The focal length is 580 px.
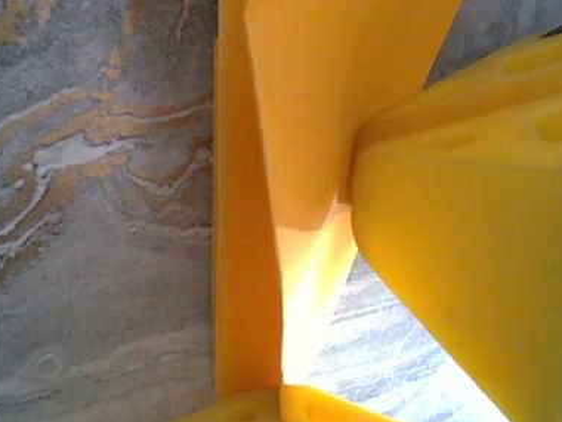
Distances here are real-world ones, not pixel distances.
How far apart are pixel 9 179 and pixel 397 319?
73 millimetres

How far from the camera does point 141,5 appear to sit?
67 mm

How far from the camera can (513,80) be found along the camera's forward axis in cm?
7.8

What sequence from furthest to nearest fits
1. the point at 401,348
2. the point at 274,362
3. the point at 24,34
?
1. the point at 401,348
2. the point at 274,362
3. the point at 24,34

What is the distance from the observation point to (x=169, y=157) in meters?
0.075

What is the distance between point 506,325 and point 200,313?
42 mm

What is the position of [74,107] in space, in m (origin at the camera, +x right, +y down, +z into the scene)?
(-0.024, -0.012, 0.066)

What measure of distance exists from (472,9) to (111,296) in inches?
2.94

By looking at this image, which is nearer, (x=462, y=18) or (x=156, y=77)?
(x=156, y=77)

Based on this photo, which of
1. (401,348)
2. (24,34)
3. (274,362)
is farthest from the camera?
(401,348)

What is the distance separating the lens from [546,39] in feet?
0.303

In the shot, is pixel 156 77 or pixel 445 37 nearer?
pixel 156 77

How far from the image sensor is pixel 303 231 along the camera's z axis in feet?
0.281

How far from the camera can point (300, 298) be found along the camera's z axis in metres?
0.091

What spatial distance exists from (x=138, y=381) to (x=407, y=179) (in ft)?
0.152

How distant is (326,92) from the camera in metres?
0.080

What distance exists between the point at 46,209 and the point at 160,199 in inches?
0.56

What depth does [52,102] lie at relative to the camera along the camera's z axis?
6.5 cm

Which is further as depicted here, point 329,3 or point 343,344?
point 343,344

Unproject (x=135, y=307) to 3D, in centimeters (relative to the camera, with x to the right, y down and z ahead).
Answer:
(-2.0, 1.3, 7.8)

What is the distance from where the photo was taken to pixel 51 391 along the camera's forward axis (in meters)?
0.075

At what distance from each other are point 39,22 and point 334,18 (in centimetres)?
3.8

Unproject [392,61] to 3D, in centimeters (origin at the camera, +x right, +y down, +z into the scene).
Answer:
(1.7, -2.2, 8.7)
